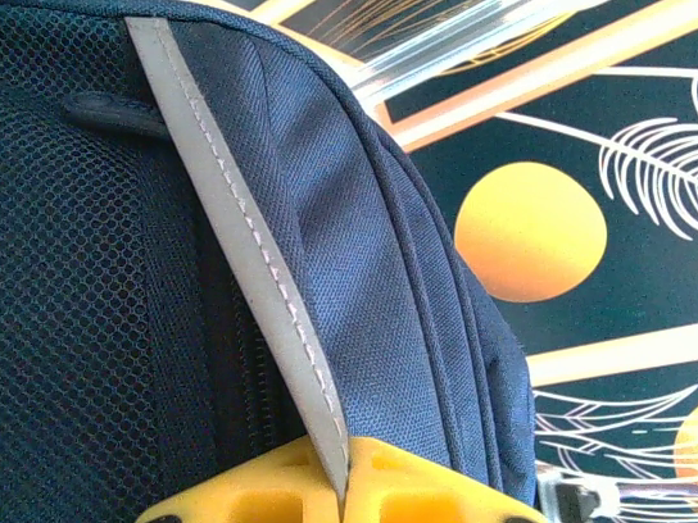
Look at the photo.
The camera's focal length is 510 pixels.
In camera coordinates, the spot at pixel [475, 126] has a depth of 655 millimetres.
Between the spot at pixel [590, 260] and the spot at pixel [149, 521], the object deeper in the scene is the spot at pixel [590, 260].
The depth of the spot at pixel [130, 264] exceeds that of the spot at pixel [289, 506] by 32 millimetres.
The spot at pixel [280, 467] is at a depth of 75 millimetres.
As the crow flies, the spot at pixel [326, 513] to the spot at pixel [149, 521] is 22 millimetres.
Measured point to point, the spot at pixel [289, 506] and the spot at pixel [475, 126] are 643 millimetres apart.
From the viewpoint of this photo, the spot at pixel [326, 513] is 64 millimetres away.
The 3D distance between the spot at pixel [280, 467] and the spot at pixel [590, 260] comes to 630 millimetres.
